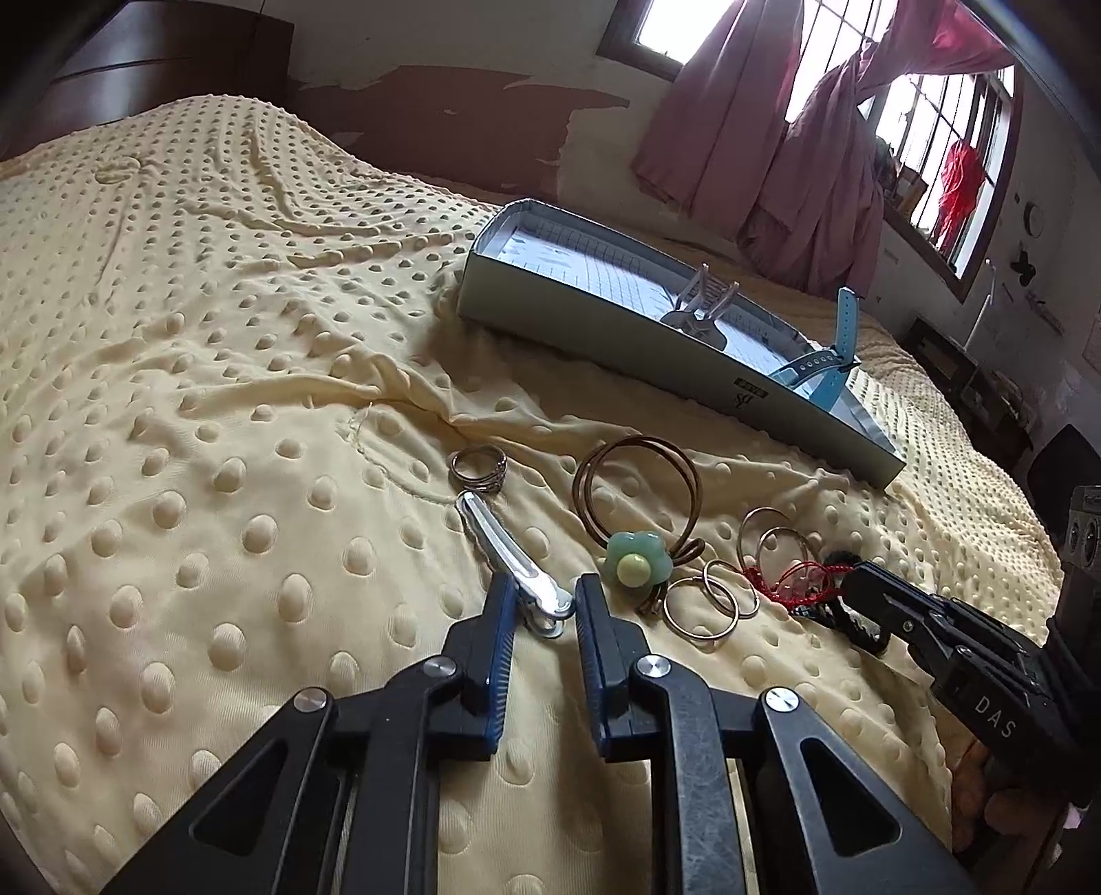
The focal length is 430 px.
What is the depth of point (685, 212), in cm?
93.3
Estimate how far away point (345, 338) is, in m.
0.154
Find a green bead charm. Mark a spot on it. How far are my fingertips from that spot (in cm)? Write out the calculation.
Where the fingertips would meet: at (543, 591), depth ≈ 13.1 cm
Green bead charm: at (636, 560), depth ≈ 13.7 cm
Forward = object depth - fingertip depth = 13.7 - 13.1 = 0.6 cm
Right of the fingertips ≈ 3.1 cm
Down from the fingertips ≈ -0.8 cm
Straight-line distance = √(forward² + right² + down²) = √(0.6² + 3.1² + (-0.8)²) = 3.3 cm
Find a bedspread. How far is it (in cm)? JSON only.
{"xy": [242, 374], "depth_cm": 12.7}
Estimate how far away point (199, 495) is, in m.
0.086
